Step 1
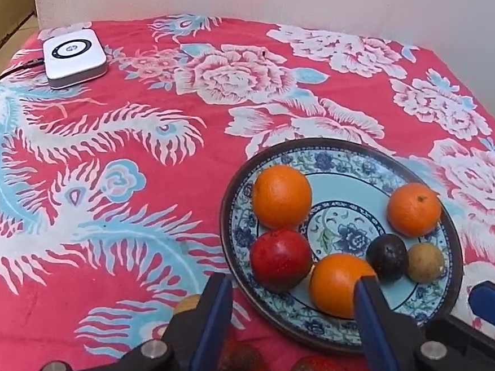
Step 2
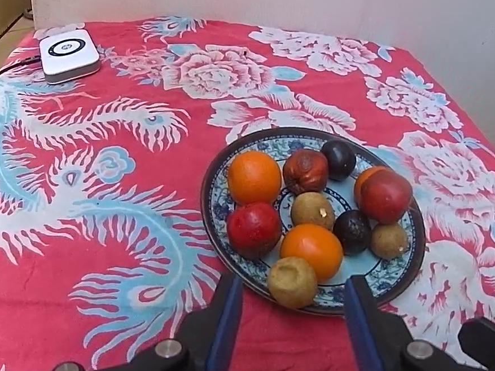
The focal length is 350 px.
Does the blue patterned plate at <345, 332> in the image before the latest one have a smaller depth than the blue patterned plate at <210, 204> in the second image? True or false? True
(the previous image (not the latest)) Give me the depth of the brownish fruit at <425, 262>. Approximately 17.8 cm
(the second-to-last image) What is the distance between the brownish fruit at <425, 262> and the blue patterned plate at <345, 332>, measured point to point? Approximately 6.0 cm
